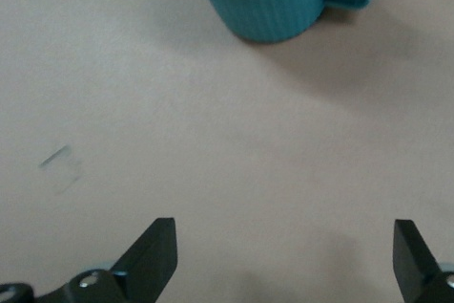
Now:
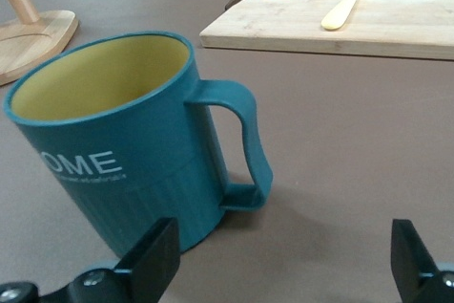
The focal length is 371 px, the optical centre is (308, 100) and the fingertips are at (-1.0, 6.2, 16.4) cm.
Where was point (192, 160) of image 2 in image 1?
out of view
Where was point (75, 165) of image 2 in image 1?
out of view
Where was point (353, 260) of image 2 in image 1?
[436, 61]
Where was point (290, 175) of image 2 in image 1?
out of view
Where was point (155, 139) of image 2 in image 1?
out of view
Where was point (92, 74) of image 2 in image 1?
out of view
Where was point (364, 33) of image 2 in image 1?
out of view
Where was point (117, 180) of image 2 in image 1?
out of view
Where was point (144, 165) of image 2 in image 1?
out of view
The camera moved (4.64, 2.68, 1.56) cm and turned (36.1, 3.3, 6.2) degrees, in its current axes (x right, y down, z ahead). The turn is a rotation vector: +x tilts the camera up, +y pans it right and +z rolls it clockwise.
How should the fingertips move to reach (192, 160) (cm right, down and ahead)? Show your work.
Match in image 1: out of view, so can't triangulate
Depth by eye ≈ 17.7 cm
Right of the camera = (x - centre x) * depth / focal length = (192 - 308) * 17.7 / 371 = -5.5 cm
Down from the camera = (y - centre y) * depth / focal length = (160 - 100) * 17.7 / 371 = 2.9 cm
From the fingertips = (right, down, depth) - fingertips = (-5.5, 2.9, 17.7) - (-1.0, 6.2, 16.4) = (-4.5, -3.3, 1.3) cm
Between the fingers? no
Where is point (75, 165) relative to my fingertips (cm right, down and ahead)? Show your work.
Match in image 1: out of view, so can't triangulate
Depth by eye ≈ 15.2 cm
Right of the camera = (x - centre x) * depth / focal length = (75 - 308) * 15.2 / 371 = -9.5 cm
Down from the camera = (y - centre y) * depth / focal length = (165 - 100) * 15.2 / 371 = 2.7 cm
From the fingertips = (right, down, depth) - fingertips = (-9.5, 2.7, 15.2) - (-1.0, 6.2, 16.4) = (-8.5, -3.5, -1.2) cm
Between the fingers? no
